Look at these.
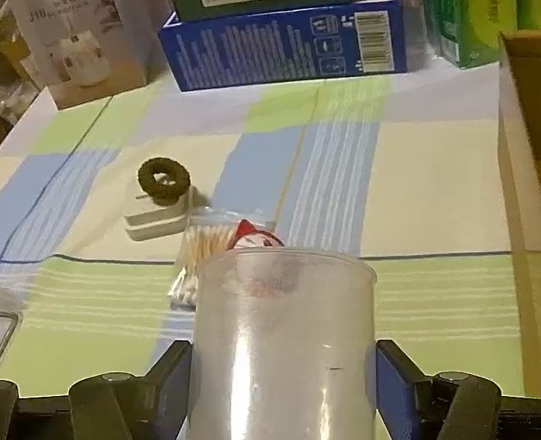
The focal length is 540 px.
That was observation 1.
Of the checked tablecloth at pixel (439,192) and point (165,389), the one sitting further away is the checked tablecloth at pixel (439,192).
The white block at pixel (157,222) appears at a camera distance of 479 mm.
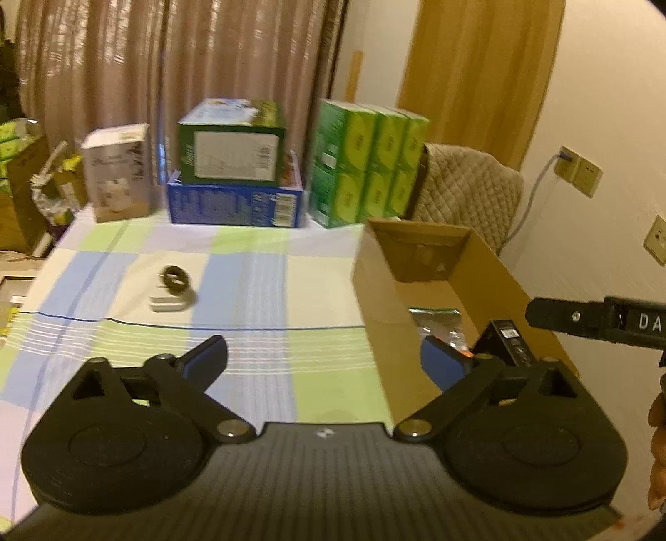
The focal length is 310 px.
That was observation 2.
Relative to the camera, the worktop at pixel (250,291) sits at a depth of 491 mm.
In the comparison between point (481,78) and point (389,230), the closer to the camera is point (389,230).
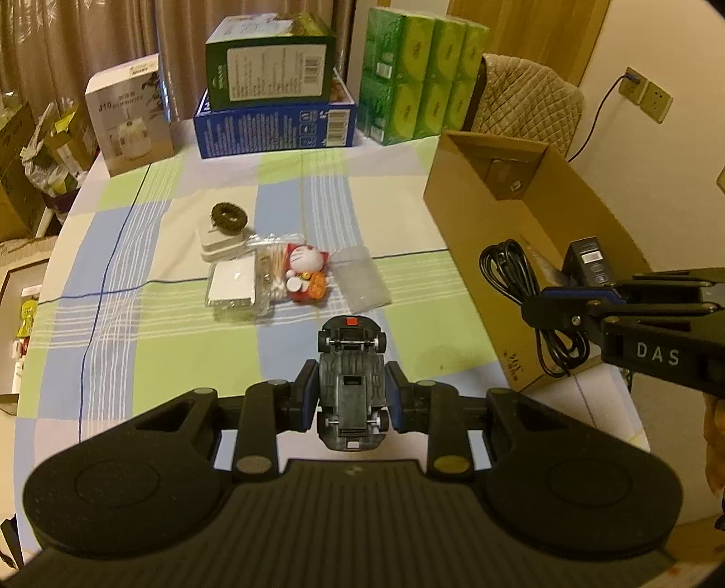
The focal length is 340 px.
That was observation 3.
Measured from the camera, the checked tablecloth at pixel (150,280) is 369 mm away.
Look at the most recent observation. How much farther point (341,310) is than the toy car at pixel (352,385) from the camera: 245 mm.
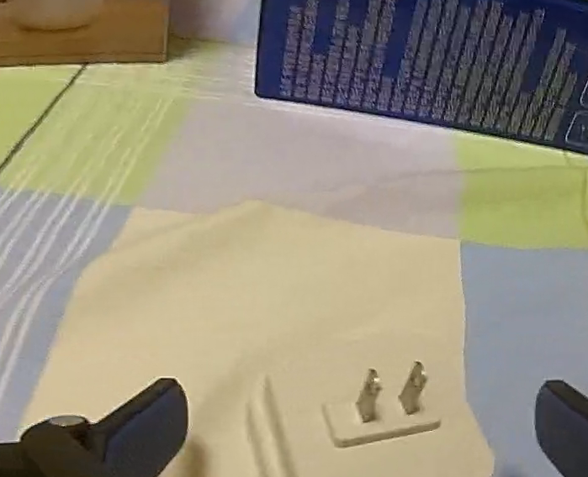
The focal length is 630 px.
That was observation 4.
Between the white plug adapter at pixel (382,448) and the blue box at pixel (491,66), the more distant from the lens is the blue box.
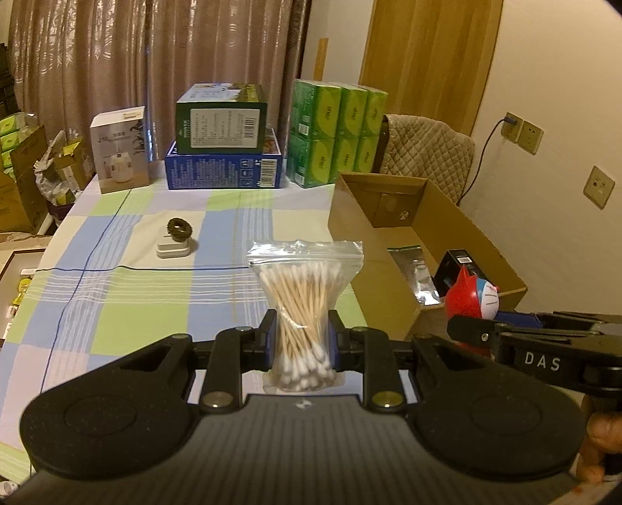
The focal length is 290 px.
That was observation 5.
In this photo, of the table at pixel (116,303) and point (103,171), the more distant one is point (103,171).
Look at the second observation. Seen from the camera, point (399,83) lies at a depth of 678 mm.
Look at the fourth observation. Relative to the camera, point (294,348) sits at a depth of 213 mm.
